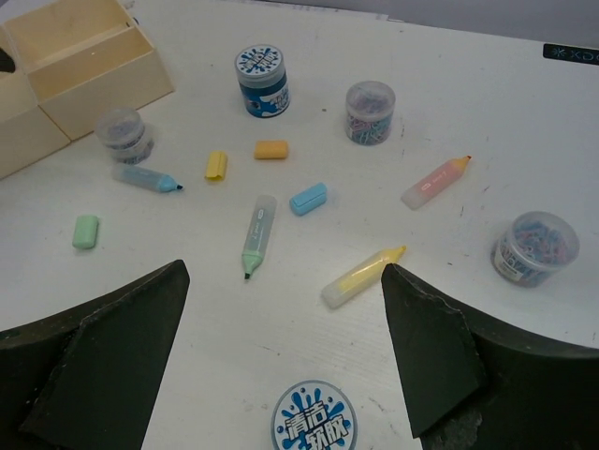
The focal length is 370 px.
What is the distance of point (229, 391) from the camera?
1.143 ft

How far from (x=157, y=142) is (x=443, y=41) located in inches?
17.85

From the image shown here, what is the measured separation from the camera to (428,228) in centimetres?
41.1

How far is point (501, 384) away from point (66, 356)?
8.4 cm

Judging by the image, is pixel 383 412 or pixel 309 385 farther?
pixel 383 412

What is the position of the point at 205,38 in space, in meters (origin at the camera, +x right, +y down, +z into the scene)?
(-0.159, -0.323, 0.613)

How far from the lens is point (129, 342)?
0.332ft

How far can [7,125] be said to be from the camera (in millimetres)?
456

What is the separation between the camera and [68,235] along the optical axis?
44.9cm

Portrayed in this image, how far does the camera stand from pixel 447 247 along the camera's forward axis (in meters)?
0.398

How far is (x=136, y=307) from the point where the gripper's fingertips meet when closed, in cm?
6.0

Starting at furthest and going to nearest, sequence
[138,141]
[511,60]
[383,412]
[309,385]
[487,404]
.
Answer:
[511,60]
[138,141]
[383,412]
[309,385]
[487,404]

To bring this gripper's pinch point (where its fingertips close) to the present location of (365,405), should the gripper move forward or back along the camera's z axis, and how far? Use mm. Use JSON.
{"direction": "forward", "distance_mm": 183}

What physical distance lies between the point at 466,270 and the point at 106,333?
1.216 ft

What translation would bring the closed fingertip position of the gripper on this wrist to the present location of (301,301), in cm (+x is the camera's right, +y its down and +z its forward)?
(0.8, 5.7, 23.5)

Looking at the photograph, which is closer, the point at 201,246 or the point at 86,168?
the point at 201,246

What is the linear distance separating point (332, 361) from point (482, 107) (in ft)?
1.265

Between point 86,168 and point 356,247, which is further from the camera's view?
point 86,168

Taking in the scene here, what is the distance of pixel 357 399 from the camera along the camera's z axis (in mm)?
336

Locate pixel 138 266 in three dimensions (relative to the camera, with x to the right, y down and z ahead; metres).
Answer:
(-0.186, 0.041, 0.420)

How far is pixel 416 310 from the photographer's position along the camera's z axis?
108 mm

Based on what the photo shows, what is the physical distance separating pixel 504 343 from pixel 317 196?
362mm

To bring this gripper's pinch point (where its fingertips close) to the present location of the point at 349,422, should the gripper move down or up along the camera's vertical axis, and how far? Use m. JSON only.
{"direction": "down", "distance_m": 0.123}

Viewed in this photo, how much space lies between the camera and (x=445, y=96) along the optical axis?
503mm

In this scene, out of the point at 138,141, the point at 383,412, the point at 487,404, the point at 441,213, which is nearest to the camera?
the point at 487,404

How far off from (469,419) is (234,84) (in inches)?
21.99

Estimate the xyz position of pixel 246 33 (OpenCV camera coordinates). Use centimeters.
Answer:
(-8.9, -33.0, 61.0)
